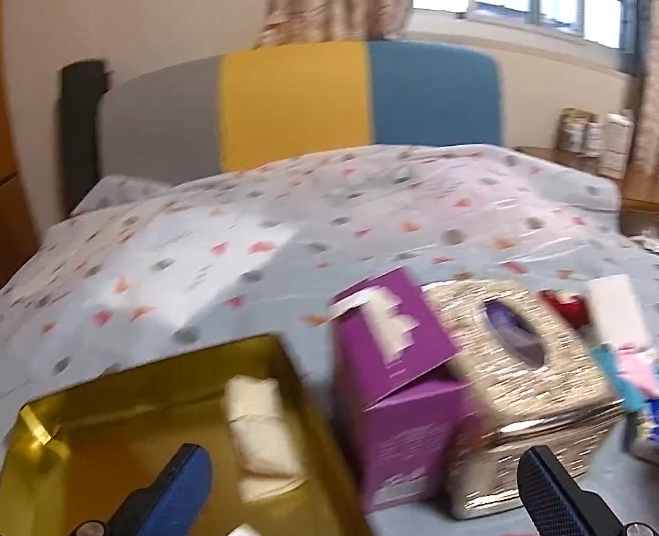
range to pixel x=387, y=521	24 cm
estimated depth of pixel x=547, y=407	20 cm
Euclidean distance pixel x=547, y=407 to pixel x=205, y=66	111 cm
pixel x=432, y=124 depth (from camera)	101 cm
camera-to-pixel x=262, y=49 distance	98 cm
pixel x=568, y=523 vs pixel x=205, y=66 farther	pixel x=205, y=66
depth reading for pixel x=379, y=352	22 cm
